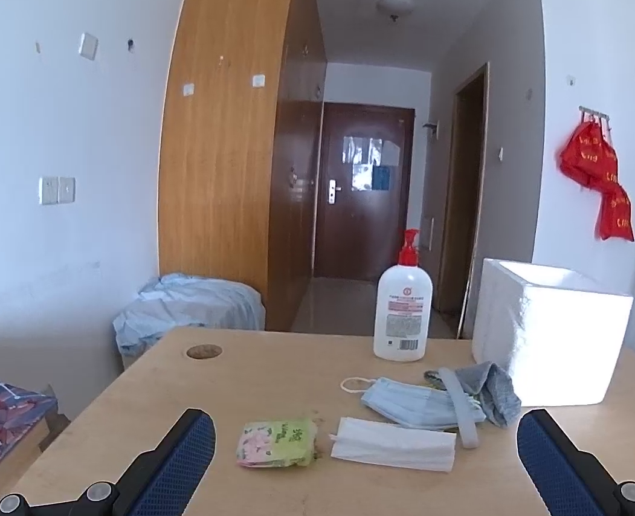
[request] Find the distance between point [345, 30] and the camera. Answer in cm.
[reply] 292.2 centimetres
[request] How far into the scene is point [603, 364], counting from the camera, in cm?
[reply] 35.7 centimetres
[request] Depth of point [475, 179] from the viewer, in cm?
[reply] 260.0 centimetres
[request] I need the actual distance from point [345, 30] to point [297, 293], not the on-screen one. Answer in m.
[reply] 2.392 metres
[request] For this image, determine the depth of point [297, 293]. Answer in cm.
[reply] 298.6 centimetres
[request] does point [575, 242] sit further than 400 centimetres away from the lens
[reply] no
